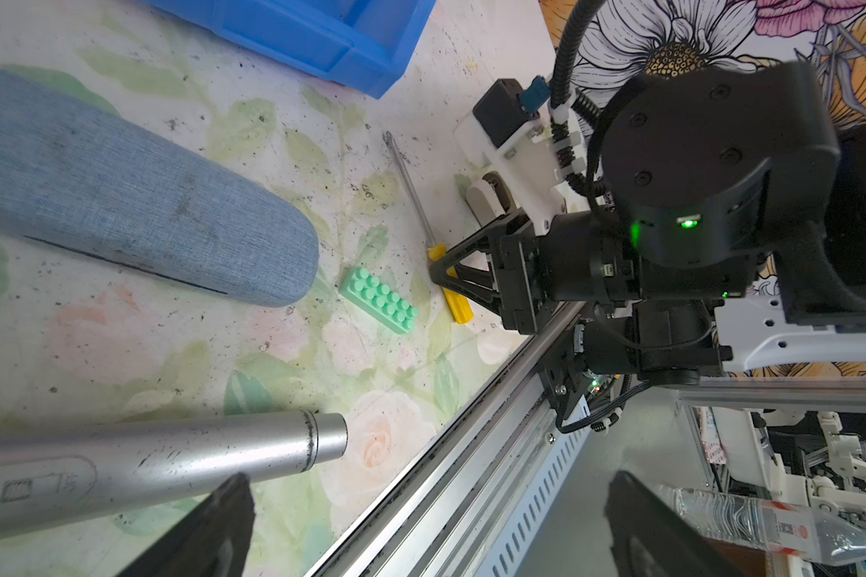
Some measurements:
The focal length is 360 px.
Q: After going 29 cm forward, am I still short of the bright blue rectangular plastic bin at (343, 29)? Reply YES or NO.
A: NO
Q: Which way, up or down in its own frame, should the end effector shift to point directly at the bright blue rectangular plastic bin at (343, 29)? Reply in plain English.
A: In gripper coordinates, pointing straight at the bright blue rectangular plastic bin at (343, 29) requires the gripper to move up.
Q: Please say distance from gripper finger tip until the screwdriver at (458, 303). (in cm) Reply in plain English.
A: The gap from the gripper tips to the screwdriver at (458, 303) is around 22.2 cm.
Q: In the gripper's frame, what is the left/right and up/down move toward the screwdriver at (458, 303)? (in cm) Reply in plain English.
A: The sideways and vertical offset from the gripper's axis to the screwdriver at (458, 303) is 2.1 cm to the right and 5.9 cm down.
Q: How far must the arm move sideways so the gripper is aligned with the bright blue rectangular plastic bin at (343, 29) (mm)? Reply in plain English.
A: The TCP must translate sideways to align with the bright blue rectangular plastic bin at (343, 29), by 55 mm to the left.
